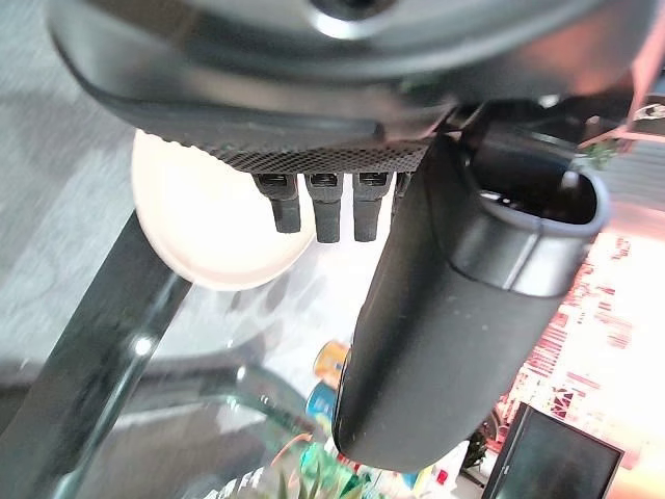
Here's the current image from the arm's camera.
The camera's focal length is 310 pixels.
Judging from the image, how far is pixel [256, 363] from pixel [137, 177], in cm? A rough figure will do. 30
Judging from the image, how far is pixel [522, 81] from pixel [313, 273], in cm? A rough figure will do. 42
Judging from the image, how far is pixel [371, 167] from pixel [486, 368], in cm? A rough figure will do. 7
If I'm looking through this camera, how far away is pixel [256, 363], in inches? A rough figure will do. 16
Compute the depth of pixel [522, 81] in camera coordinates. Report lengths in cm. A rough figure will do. 4
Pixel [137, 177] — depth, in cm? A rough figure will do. 19
